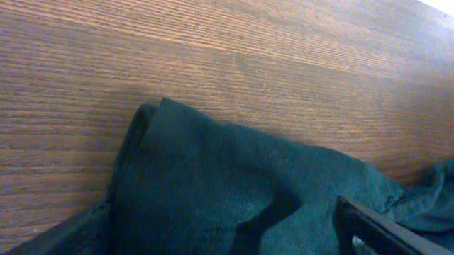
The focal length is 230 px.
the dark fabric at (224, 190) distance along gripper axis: 2 centimeters
